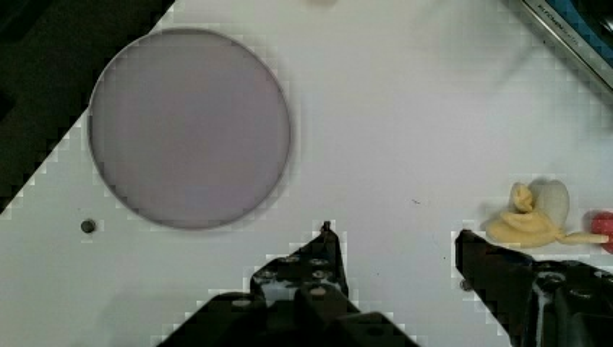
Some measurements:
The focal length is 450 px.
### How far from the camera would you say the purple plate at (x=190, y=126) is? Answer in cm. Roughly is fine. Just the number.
50

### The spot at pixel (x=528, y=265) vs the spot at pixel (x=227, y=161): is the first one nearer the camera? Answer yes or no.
Yes.

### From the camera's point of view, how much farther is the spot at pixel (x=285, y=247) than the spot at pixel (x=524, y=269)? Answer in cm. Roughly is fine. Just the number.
39

